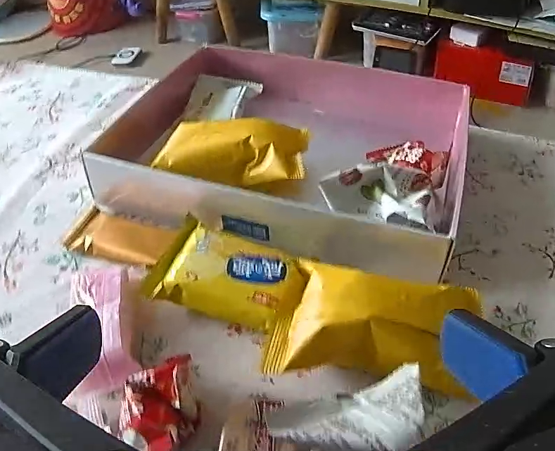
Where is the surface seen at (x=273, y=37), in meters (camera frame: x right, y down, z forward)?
(-0.009, -0.460, 1.229)

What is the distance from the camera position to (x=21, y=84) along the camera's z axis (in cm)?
53.1

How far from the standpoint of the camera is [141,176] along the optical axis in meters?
0.333

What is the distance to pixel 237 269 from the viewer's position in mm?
296

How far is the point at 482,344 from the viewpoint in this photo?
0.102 m

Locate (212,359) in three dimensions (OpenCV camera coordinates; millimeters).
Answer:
(-35, 73, 277)

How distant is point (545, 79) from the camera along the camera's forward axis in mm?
1062

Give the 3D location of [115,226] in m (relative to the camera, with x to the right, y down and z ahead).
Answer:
(-0.112, 0.001, 0.349)

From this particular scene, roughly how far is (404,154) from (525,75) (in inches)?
34.01

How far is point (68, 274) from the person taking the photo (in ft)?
1.078

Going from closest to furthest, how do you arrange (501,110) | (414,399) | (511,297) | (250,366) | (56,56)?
(414,399), (250,366), (511,297), (501,110), (56,56)

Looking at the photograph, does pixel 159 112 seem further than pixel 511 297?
Yes

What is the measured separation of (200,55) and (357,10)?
31.31 inches

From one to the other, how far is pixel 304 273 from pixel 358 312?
48mm

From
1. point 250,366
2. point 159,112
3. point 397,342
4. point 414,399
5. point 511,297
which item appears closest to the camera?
point 414,399

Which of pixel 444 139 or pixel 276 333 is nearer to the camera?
pixel 276 333

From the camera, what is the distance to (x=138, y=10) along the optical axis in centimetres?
126.9

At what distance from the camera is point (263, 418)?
0.755 feet

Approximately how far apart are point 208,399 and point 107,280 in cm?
9.1

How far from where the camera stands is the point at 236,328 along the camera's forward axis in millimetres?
292

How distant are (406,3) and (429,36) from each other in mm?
91

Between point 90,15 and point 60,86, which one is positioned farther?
point 90,15

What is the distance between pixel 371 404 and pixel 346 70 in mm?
313
